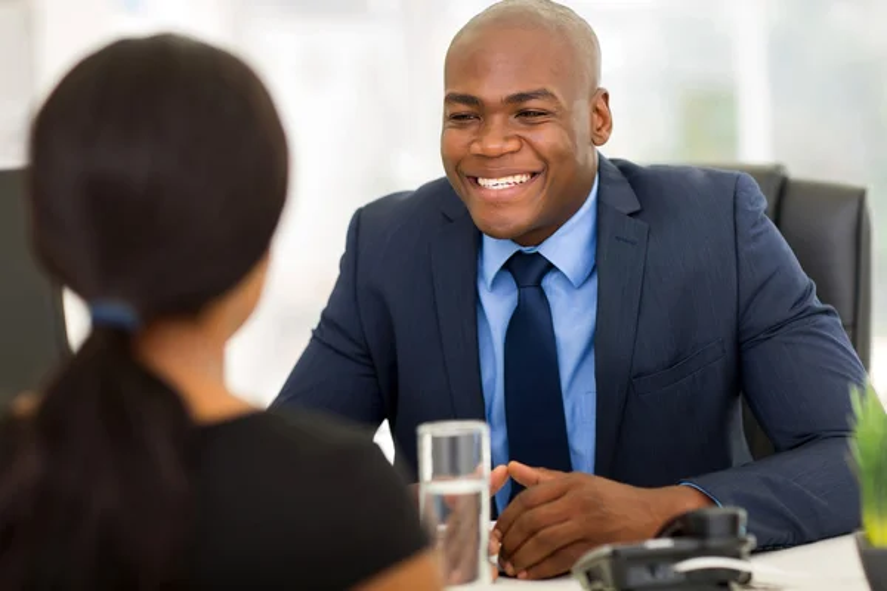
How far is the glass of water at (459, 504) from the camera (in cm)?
245.2
